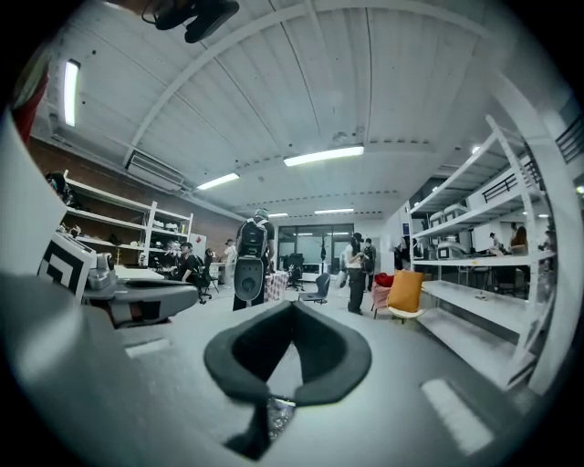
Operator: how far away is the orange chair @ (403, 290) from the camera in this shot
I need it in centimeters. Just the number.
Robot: 134.5
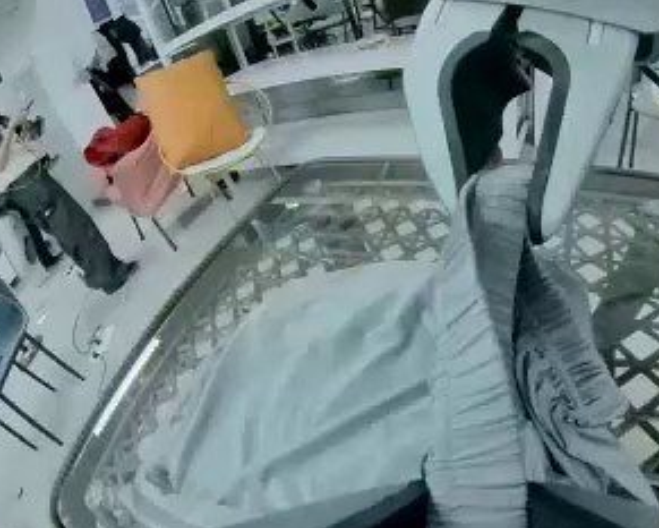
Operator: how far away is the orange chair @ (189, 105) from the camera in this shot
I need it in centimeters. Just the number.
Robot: 159.1
